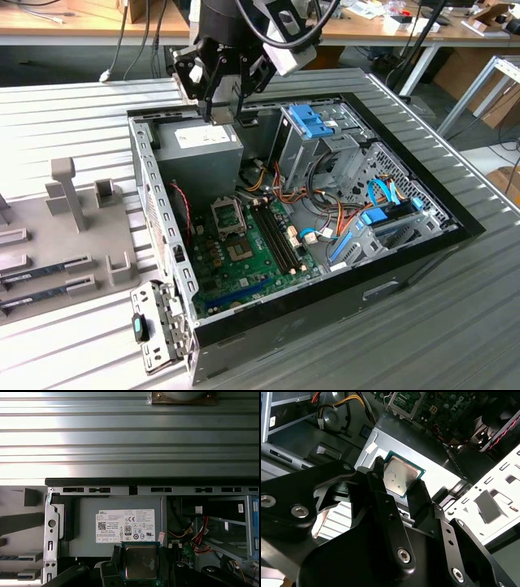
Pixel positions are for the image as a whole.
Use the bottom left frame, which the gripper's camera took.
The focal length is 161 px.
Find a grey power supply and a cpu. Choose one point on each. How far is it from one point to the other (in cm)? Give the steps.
Grey power supply: pixel (121, 513), depth: about 21.1 cm
Cpu: pixel (140, 562), depth: about 15.1 cm
Difference in the image plane: about 4.3 cm
Depth difference = 21.1 - 15.1 = 6.0 cm
Distance = sqrt(difference in the image plane^2 + depth difference^2) = sqrt(4.3^2 + 6.0^2) = 7.4 cm
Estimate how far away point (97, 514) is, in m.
0.21
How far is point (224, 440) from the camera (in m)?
0.39
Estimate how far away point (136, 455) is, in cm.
38.0
